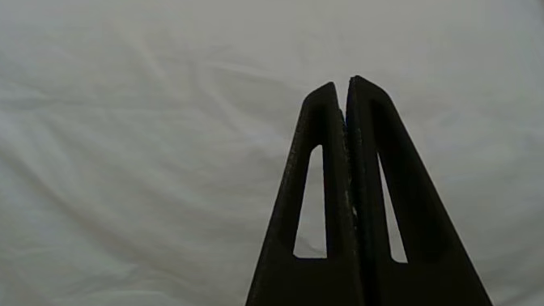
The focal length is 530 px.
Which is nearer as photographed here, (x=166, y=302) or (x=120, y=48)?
(x=120, y=48)

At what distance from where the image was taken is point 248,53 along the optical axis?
417 mm

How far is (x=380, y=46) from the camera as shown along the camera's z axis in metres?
0.402

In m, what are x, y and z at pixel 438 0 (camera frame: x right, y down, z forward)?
(0.136, -0.125, 0.414)

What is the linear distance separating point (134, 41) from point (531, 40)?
1.032 ft

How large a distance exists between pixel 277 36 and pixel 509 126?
0.624 feet

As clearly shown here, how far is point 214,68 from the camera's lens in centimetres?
41.9

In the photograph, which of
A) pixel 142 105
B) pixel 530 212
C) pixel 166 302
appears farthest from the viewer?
pixel 166 302

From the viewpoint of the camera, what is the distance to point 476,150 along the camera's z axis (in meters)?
0.374

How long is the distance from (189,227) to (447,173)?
0.688 ft

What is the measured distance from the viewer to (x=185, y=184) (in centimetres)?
42.9

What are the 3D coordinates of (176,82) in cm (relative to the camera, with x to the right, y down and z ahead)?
(-7.5, -5.7, 42.2)

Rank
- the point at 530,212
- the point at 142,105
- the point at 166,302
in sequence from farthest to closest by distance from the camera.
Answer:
the point at 166,302, the point at 142,105, the point at 530,212

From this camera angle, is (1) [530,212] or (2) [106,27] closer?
(1) [530,212]

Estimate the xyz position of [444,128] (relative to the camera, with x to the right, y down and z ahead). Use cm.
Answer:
(12.9, -1.9, 38.2)

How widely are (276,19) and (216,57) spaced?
5.9 cm

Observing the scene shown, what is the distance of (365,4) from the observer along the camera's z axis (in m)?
0.418

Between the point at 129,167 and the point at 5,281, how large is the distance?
0.603 ft

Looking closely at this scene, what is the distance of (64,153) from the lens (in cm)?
43.8

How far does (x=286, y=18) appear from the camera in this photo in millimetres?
424

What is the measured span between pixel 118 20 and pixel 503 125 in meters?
0.315

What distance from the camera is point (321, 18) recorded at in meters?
0.418
